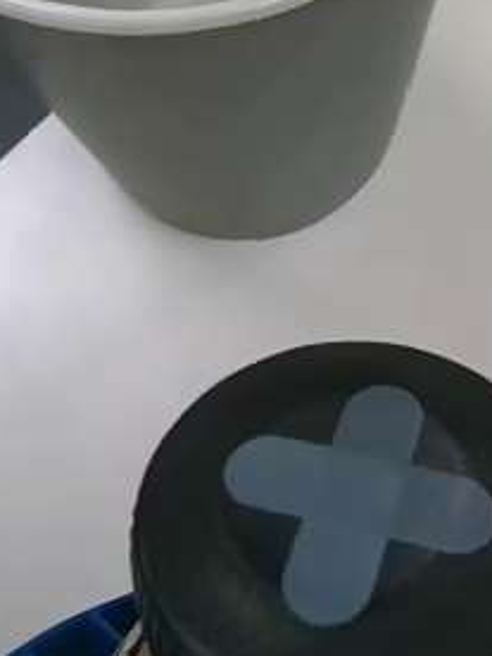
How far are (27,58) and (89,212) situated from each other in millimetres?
197

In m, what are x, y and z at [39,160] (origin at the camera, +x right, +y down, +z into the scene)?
(-0.102, -0.085, 0.482)

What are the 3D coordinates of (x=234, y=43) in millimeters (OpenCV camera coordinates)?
(-3, -76, 250)

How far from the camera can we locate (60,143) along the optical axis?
48.3 centimetres

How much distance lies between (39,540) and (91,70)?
0.241 meters

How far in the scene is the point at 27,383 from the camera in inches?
17.89

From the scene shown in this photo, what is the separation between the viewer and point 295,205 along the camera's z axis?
423mm

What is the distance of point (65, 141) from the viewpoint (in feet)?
1.584

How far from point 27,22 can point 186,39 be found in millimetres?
39

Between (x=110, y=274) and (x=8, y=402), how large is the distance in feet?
0.249

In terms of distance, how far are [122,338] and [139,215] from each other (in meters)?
0.063

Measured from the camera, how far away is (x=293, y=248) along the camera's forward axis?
45.7 cm

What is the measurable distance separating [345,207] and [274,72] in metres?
0.187

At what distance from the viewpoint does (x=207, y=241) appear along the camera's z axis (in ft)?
1.517

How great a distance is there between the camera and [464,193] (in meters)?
0.454

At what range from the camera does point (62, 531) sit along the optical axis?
1.428 feet

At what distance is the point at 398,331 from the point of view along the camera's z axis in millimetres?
440

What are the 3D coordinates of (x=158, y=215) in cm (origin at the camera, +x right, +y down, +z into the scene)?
(-4.1, -5.4, 45.2)
